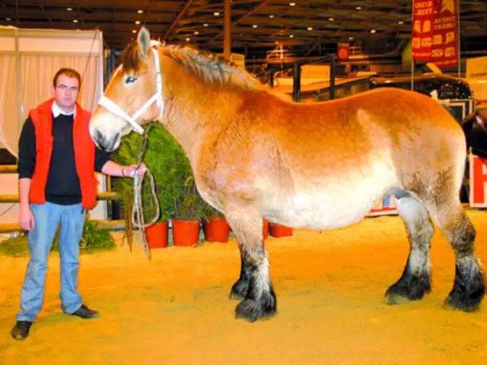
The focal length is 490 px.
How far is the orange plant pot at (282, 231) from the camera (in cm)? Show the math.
Edges: (268, 229), (292, 234)
Real size ≈ 34.8 cm
Size in the image = sqrt((292 - 268)^2 + (234 - 229)^2) = 25 px
Depth = focal length * real size / size in the image = 490 * 34.8 / 25 = 682.1 cm
